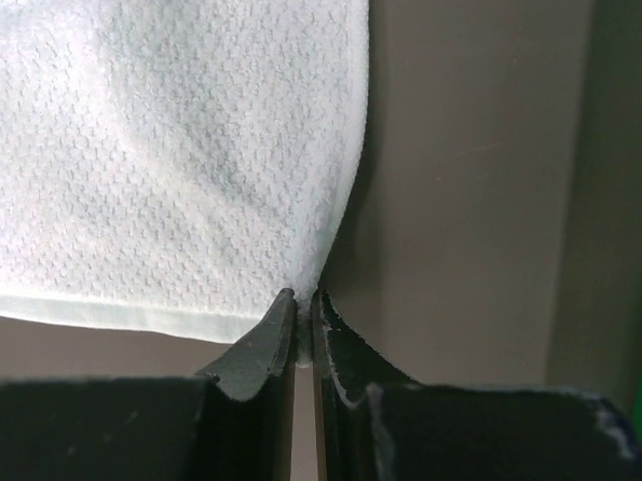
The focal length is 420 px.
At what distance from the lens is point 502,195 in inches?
5.49

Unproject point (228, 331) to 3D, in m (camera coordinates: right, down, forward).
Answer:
(-0.037, 0.037, 0.170)

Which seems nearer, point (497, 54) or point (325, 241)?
point (497, 54)

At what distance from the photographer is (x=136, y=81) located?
0.15 metres

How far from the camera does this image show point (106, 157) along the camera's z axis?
0.16m

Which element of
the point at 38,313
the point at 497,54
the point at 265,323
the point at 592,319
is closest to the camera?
the point at 265,323

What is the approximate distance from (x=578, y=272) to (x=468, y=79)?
7.5 centimetres

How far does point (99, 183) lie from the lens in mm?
160

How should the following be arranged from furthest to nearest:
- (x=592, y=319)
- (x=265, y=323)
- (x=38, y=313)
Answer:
(x=38, y=313)
(x=592, y=319)
(x=265, y=323)

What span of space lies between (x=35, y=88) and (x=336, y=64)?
11.2cm

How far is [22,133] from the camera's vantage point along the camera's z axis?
158 mm

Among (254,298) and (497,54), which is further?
(254,298)

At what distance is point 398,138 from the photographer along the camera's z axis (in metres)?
0.14

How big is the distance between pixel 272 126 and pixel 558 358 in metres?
0.13

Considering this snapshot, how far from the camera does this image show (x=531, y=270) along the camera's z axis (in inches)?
5.73

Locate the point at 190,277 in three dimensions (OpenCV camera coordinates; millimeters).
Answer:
(-51, 15, 164)

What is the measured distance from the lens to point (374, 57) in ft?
0.44

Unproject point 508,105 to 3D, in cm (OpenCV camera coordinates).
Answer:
(5.9, -4.2, 13.0)

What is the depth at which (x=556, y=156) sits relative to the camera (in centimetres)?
13.3

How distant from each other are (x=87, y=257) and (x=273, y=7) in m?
0.12

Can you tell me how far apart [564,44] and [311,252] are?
0.337 ft

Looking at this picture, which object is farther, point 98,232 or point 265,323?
point 98,232

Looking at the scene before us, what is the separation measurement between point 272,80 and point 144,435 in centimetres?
13.2
